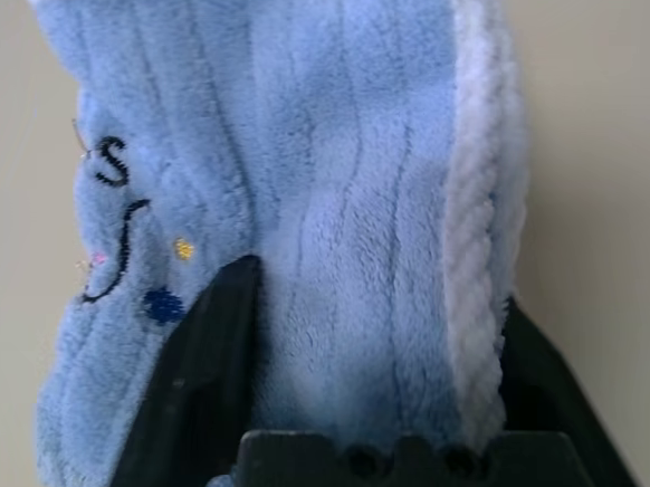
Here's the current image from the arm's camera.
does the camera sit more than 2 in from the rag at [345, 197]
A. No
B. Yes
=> B.
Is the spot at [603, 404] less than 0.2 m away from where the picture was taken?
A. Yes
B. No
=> A.
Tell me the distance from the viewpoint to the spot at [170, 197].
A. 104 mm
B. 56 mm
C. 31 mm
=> A.
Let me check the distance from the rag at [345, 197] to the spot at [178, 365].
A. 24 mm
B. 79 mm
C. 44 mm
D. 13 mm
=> C.
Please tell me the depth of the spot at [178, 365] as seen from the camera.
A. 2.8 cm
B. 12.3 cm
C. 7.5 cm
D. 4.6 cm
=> C.
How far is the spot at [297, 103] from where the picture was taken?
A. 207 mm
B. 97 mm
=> B.
